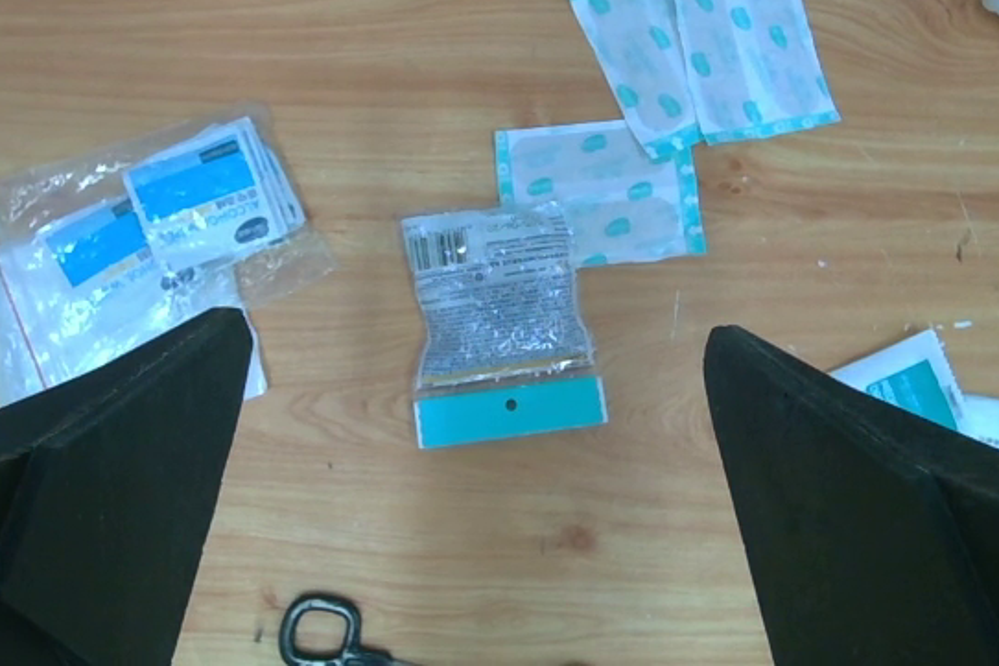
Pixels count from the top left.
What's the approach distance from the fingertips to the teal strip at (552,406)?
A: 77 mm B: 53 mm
A
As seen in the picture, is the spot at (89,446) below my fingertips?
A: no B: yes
B
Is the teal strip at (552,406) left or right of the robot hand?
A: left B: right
B
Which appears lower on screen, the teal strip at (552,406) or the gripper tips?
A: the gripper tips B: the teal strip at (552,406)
B
